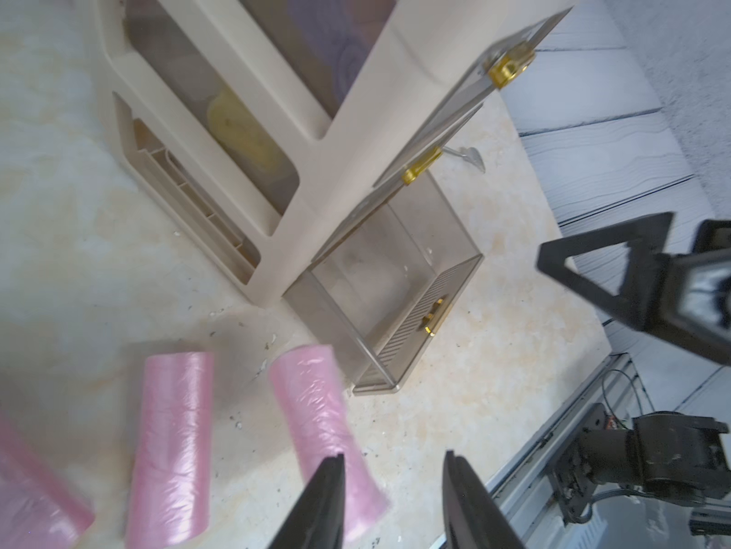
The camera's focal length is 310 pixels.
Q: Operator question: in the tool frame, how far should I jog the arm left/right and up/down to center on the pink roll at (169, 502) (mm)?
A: left: 120 mm / down: 87 mm
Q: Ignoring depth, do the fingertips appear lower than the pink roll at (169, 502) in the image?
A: no
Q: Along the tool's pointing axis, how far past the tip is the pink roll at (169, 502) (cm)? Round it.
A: 4 cm
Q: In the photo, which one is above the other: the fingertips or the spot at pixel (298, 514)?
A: the fingertips
